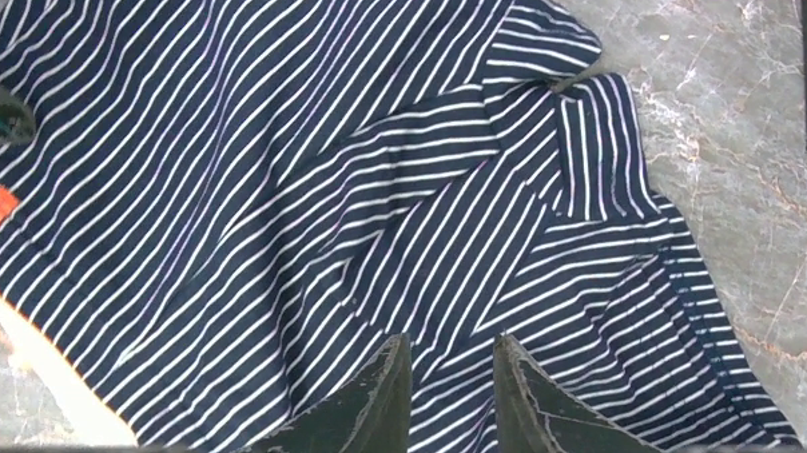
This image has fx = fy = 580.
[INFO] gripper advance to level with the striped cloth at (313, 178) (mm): 94
